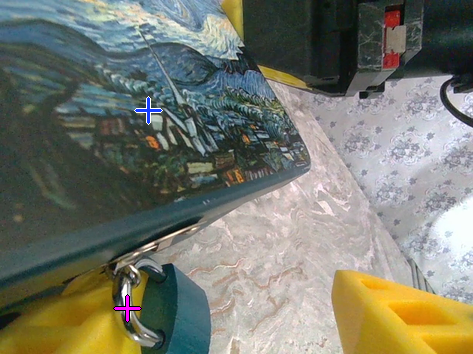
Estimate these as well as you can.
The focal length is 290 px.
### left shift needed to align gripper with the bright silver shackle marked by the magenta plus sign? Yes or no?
yes

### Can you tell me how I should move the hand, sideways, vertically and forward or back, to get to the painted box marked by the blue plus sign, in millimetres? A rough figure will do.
left by 18 millimeters / up by 59 millimeters / back by 13 millimeters

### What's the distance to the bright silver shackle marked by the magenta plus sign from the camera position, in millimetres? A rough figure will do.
about 64 millimeters

